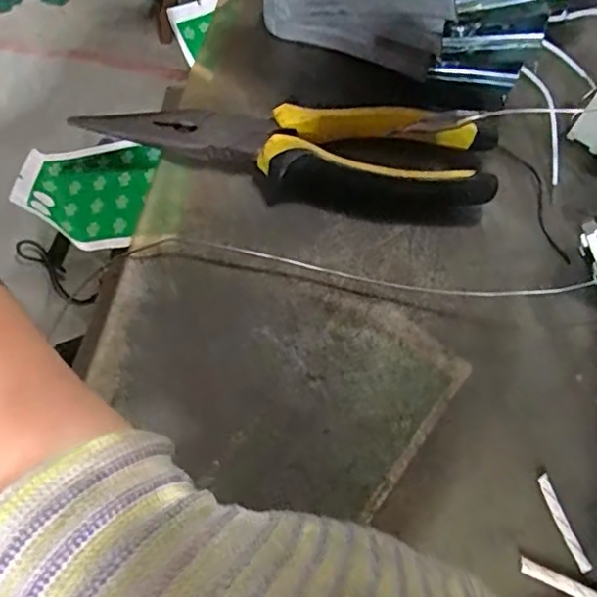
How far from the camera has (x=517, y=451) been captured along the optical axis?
0.826 feet

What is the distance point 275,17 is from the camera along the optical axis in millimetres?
321

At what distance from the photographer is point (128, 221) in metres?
0.278

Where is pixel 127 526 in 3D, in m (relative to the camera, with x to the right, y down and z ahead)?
(-0.039, 0.052, 0.141)

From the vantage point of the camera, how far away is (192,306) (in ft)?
0.862

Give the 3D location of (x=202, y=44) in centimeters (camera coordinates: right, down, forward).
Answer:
(-5.0, -13.2, 32.0)

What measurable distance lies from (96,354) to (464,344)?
15.4 centimetres

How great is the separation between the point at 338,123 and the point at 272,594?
0.215 metres

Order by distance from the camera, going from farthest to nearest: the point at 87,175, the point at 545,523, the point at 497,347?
the point at 87,175 > the point at 497,347 > the point at 545,523

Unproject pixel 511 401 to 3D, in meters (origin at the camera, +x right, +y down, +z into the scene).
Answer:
(0.090, 0.043, 0.259)

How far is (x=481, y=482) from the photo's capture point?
9.69 inches

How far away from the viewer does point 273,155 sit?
0.276 metres

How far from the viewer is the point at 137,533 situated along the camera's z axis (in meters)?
0.140

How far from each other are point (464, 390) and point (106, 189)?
0.187 m

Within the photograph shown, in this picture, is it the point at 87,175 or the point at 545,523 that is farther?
the point at 87,175

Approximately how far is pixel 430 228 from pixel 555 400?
9.4cm

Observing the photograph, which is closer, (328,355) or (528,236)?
(328,355)

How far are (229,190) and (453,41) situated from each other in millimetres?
124

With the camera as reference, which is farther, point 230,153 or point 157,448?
point 230,153

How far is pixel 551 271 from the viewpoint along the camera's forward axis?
0.931 ft

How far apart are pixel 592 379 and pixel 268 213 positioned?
0.531 feet

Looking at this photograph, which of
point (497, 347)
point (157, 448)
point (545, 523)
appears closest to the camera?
point (157, 448)

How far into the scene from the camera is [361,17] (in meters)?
0.292
